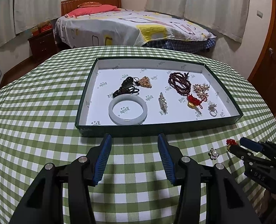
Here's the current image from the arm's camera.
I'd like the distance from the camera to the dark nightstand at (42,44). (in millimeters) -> Somewhere near 1198 millimeters.
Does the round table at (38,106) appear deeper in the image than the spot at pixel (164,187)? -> Yes.
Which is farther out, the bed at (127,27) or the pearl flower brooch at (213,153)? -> The bed, by depth.
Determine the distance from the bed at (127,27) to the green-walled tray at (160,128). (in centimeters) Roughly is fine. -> About 54 centimeters.
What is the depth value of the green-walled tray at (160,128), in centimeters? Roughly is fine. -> Close to 17 centimeters.
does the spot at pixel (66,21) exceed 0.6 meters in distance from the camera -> Yes.
